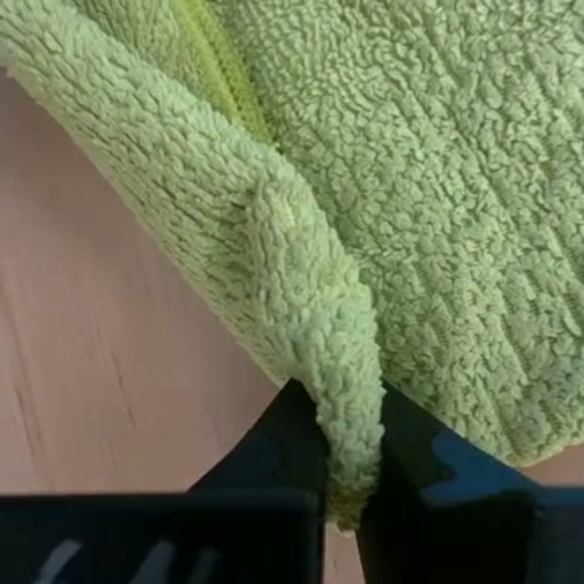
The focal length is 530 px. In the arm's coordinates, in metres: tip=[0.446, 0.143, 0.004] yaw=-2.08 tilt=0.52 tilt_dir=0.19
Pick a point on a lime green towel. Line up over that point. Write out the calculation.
Lime green towel: pixel (459, 188)
Going straight down, the gripper lands at: (338, 378)
Error right in the picture: about 0.026 m
Error up in the picture: about 0.041 m
Picture right, in the arm's axes = (cos(yaw), sin(yaw)) = (cos(-2.08), sin(-2.08)) = (-0.487, -0.873)
Picture up, in the arm's axes = (-sin(yaw), cos(yaw)) = (0.873, -0.487)
Move = error right * picture right + error up * picture up = 0.026 * (-0.487, -0.873) + 0.041 * (0.873, -0.487) = (0.023, -0.043) m
Goal = tip + move = (0.446, 0.143) + (0.023, -0.043) = (0.469, 0.100) m
Distance to move = sqrt(0.023^2 + (-0.043)^2) = 0.049 m
Already lined up (within 0.02 m)? 0.049 >= 0.02, so no
